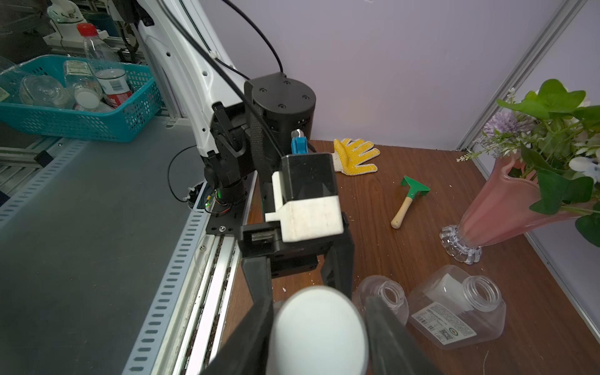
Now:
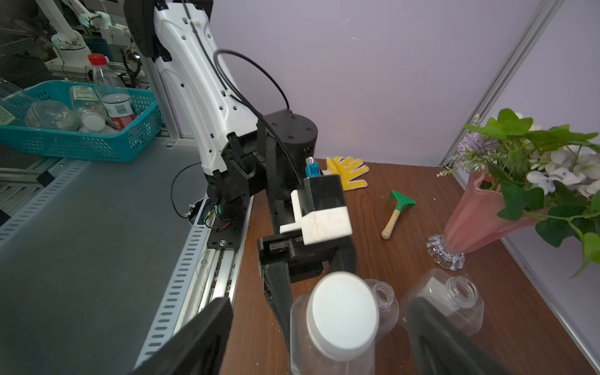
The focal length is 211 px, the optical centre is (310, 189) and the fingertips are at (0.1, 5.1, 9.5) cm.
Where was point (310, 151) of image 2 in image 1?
[306, 124]
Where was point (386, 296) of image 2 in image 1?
[395, 296]
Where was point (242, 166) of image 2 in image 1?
[230, 142]
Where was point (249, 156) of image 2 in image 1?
[237, 130]
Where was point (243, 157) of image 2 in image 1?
[231, 131]
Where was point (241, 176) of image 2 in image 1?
[229, 154]
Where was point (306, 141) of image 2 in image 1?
[300, 111]
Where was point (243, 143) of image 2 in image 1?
[231, 116]
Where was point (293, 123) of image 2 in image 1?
[286, 89]
